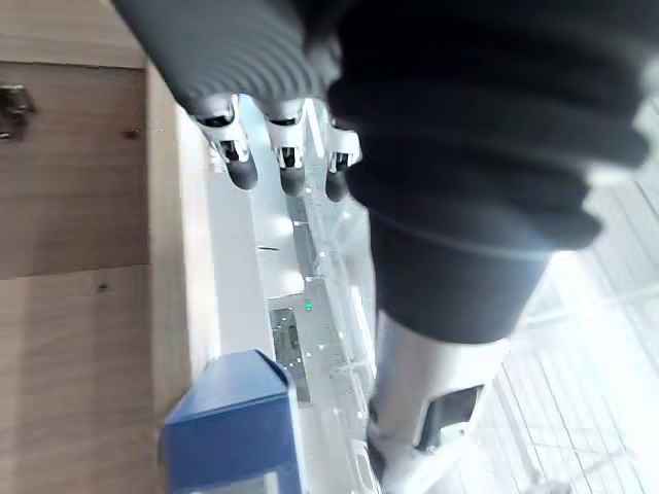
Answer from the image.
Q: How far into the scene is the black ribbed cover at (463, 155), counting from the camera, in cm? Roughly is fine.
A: approx. 5 centimeters
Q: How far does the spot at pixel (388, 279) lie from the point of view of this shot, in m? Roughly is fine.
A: approx. 0.07 meters
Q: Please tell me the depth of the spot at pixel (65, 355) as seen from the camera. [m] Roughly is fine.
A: approx. 0.29 meters
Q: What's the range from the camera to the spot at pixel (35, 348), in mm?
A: approx. 290 millimeters
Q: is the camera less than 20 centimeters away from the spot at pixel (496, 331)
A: yep
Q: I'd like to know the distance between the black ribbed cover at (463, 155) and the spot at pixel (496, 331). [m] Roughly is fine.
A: approx. 0.04 meters
